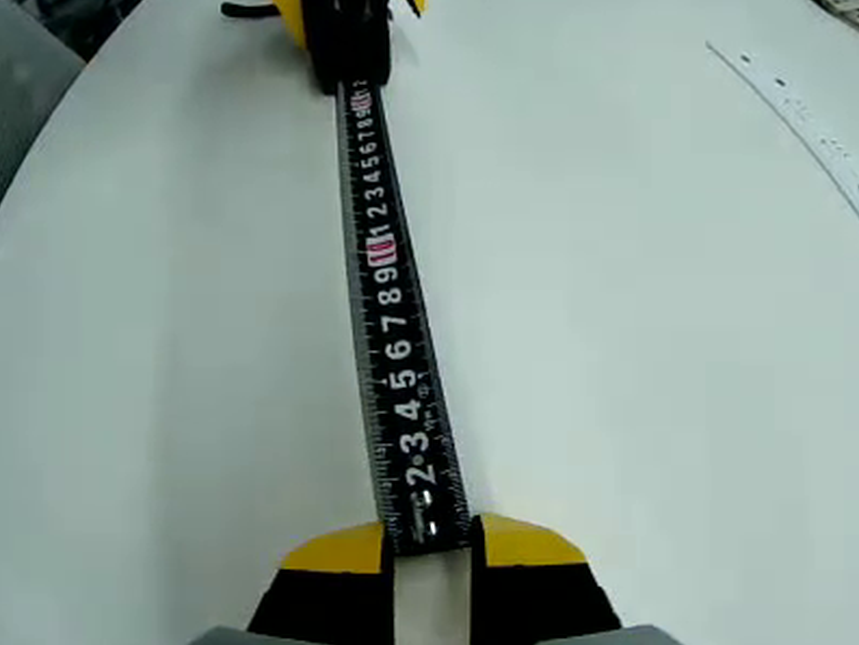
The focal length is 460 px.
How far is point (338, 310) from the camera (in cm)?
16.6
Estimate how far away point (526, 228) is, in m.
0.18
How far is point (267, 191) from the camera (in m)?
0.20
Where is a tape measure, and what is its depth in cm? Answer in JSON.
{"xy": [416, 475], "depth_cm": 12.0}
